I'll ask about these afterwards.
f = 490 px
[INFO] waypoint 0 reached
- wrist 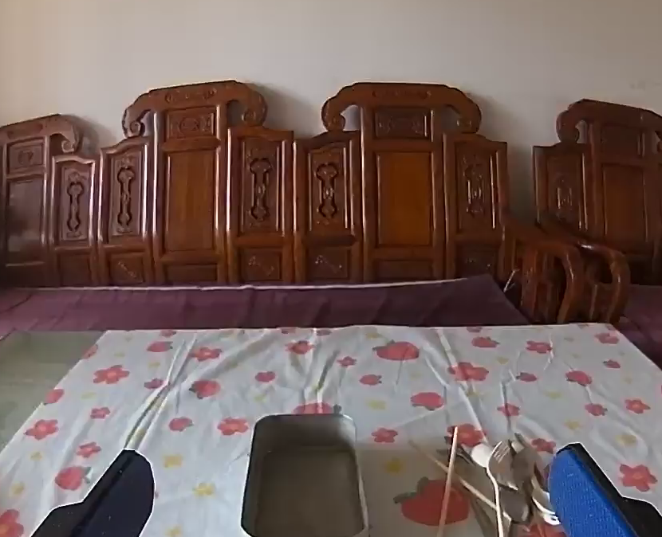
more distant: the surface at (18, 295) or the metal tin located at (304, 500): The surface at (18, 295)
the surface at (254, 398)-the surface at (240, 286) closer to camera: The surface at (254, 398)
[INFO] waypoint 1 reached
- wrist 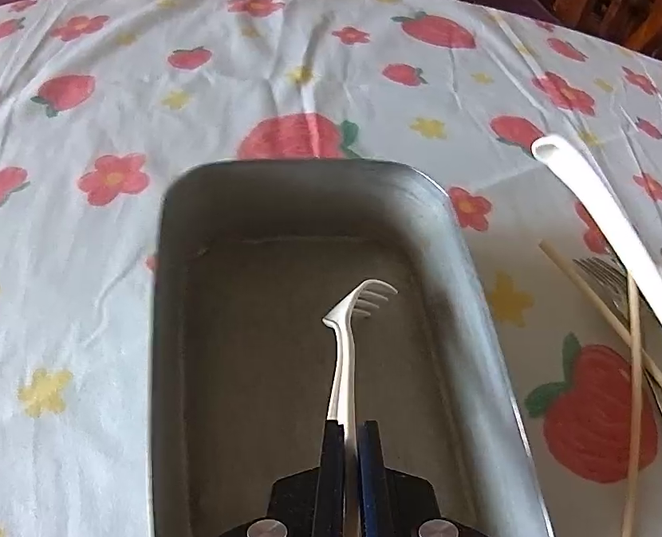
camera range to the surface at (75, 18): 0.4 meters
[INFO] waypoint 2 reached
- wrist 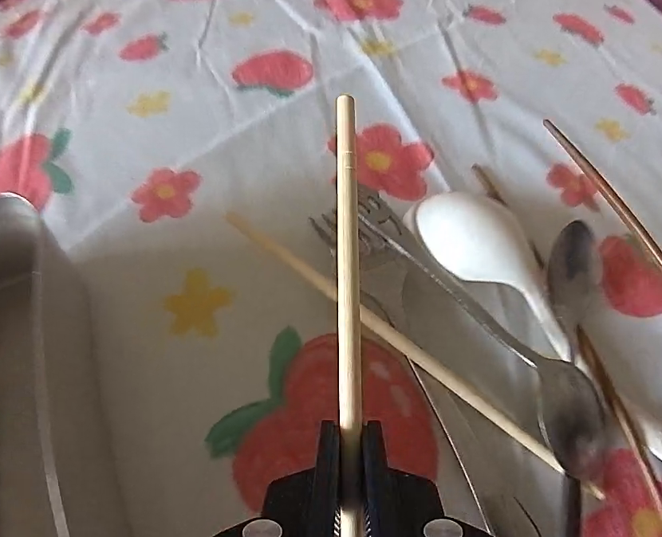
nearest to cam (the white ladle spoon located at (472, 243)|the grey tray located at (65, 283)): The grey tray
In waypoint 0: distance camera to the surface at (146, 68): 1.6 meters
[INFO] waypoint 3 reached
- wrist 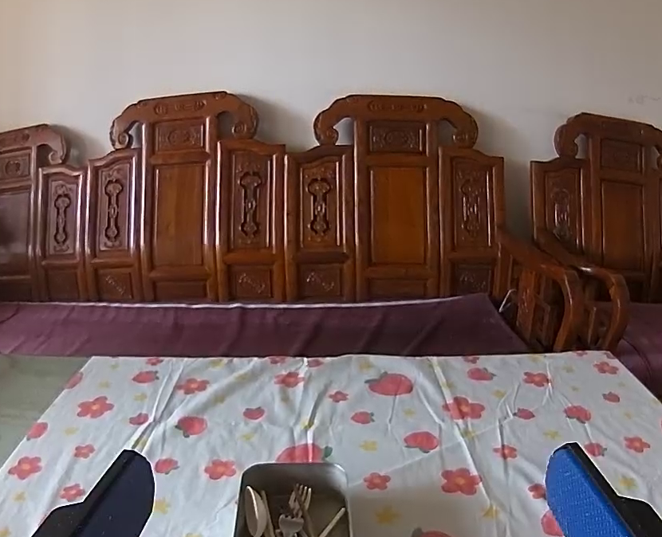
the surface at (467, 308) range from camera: 1.4 meters
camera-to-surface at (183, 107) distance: 1.5 meters
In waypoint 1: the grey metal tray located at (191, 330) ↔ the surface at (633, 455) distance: 0.2 meters
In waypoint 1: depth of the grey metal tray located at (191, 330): 0.2 meters
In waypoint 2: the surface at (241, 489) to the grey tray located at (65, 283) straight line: 0.1 meters
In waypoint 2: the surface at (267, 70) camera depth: 0.3 meters
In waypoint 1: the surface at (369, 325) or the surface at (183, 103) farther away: The surface at (183, 103)
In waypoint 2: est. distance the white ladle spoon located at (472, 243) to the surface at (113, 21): 0.3 meters
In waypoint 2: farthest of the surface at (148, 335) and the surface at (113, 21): The surface at (113, 21)
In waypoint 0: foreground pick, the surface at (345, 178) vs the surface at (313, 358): The surface at (313, 358)
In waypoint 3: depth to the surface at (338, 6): 1.5 meters
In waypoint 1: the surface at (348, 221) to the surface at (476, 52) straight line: 0.3 meters
